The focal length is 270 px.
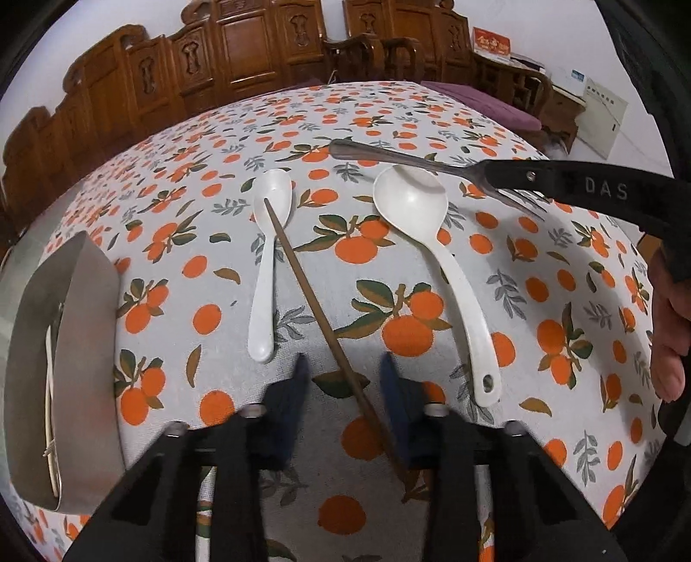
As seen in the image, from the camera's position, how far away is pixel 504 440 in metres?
0.06

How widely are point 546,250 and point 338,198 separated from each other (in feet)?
0.59

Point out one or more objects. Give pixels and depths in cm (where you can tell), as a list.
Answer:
- brown chopstick (302,276): 16.1 cm
- grey metal container (69,346)
- large white spoon (434,244): 15.5 cm
- metal fork (402,157): 16.8 cm
- small white spoon (268,241): 17.6 cm

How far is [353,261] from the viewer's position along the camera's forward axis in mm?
167

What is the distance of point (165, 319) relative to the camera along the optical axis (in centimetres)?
14.7

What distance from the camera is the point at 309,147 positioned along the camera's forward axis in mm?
261

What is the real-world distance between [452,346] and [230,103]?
4.037 feet

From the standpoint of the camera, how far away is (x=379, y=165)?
234 mm

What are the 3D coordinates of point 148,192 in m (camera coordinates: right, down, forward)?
(-0.246, -0.128, 0.248)

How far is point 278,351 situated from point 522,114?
3.863ft

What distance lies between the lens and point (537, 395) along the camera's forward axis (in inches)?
4.40

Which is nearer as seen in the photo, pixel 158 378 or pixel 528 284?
pixel 158 378

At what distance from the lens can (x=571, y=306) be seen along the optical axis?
0.14 meters

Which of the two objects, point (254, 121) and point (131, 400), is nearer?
point (131, 400)

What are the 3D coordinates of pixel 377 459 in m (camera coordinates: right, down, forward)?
(0.015, 0.075, 0.103)

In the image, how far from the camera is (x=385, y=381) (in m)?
0.11

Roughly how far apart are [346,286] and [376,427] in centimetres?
8.1

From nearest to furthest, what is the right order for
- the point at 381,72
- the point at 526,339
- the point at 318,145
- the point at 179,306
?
the point at 526,339
the point at 179,306
the point at 318,145
the point at 381,72
